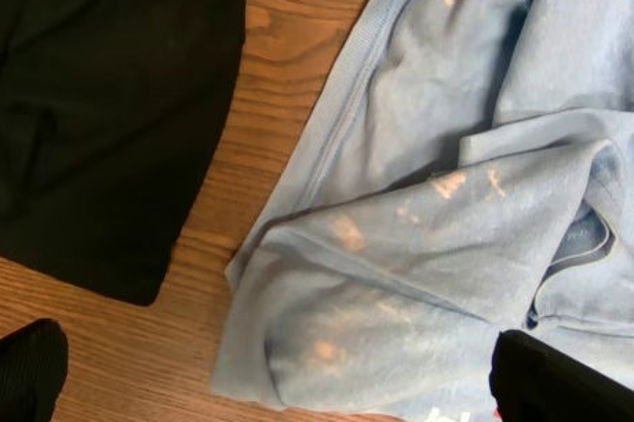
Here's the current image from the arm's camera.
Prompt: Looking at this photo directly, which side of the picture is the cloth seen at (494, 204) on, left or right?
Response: Right

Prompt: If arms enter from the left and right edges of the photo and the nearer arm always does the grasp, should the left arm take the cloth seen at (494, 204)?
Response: No

